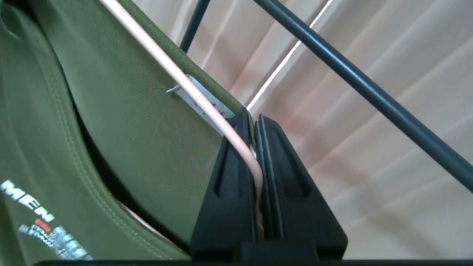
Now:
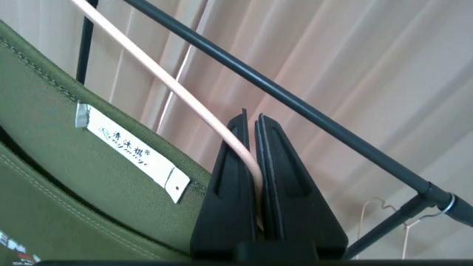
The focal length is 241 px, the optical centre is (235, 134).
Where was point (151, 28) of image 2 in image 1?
[250, 21]
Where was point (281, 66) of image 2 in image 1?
[403, 91]
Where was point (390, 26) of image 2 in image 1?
out of view
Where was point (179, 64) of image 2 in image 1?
[272, 65]
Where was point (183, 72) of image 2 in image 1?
[274, 74]
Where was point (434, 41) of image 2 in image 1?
out of view
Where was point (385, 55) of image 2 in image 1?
out of view
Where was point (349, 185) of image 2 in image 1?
[453, 253]
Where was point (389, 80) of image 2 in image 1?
out of view
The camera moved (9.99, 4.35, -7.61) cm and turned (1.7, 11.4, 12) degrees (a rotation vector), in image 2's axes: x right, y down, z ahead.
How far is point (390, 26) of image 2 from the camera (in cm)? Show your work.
Match in image 1: out of view, so can't triangulate
Depth ~ 50.7 cm
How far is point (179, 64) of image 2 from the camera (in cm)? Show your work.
Match in image 1: (272, 65)
Lens distortion: small
Corrected for the turn = (272, 65) rotated by (-1.7, -11.4, -12) degrees = (210, 72)
Parallax in x = 210 - 179 = 31 px
Pixels from centre = 210 - 235 = -25 px
Depth = (focal length * move right - pixels from centre * move ahead) / parallax = (241 * 9.99 - (-25) * (-7.61)) / 31 = (2407.59 - 190.25) / 31 = 2217.34 / 31 = 71.5 cm
